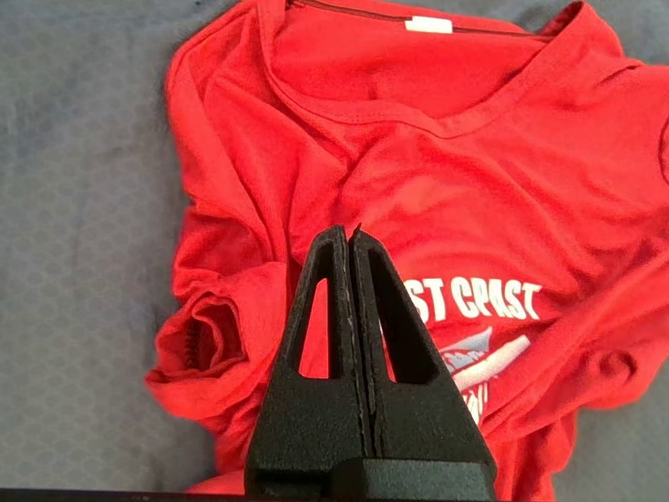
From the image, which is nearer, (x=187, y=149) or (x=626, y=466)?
(x=187, y=149)

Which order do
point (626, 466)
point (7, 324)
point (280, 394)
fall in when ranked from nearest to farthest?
point (280, 394) → point (7, 324) → point (626, 466)

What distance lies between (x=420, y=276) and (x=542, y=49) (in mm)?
161

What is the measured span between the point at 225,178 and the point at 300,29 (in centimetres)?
8.9

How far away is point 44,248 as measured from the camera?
0.19 m

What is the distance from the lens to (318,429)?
3.03 inches

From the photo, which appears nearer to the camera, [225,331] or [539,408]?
[225,331]

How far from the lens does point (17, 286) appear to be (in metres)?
0.19

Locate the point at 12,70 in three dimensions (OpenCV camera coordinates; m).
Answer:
(-0.144, -0.080, 0.190)

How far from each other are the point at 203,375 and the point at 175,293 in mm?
43

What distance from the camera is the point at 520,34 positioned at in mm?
288

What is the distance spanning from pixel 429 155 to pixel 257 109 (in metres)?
0.10

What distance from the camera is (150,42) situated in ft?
0.69

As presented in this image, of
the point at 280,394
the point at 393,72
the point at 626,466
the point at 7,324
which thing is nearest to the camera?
the point at 280,394

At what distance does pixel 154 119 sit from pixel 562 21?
0.26 metres

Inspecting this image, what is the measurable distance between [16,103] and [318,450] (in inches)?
8.12

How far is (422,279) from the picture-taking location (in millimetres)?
261

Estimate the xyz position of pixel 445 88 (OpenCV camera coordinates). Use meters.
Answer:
(0.065, -0.097, 0.273)

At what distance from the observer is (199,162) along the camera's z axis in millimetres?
211

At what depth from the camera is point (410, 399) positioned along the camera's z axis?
0.282 feet

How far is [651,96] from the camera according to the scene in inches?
12.22

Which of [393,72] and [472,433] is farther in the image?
[393,72]

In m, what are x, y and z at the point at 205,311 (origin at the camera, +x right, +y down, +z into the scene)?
(-0.055, 0.026, 0.188)
